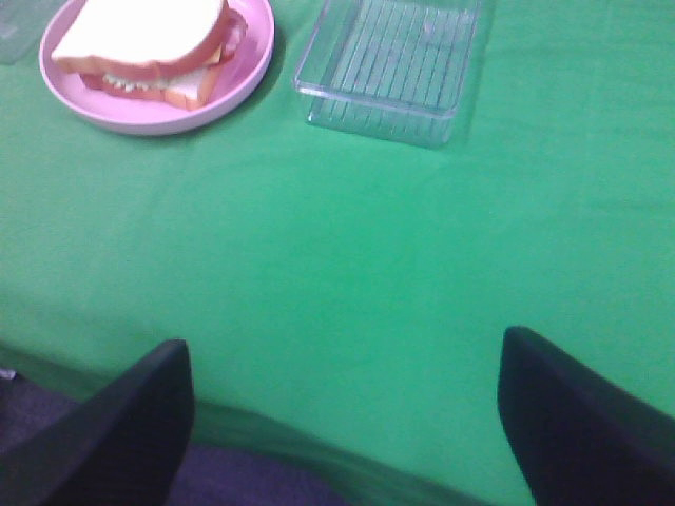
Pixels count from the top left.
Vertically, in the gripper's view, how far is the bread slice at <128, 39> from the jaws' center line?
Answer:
Up: 66 mm.
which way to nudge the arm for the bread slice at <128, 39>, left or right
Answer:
Left.
